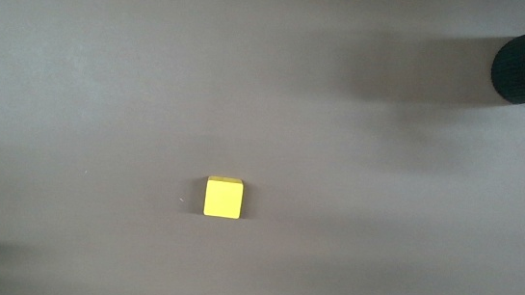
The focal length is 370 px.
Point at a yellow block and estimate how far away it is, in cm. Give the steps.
Position in the image: (223, 191)
Endpoints: (221, 216), (226, 177)
Span in the image = √((226 − 221)² + (216 − 177)²) = 39 px
True span ≈ 5.3 cm
Distance = focal length × true span / span in the image = 370 × 5.3 / 39 = 50.3 cm
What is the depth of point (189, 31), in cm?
53.1
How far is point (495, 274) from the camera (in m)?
0.572
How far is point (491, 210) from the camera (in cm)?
55.8
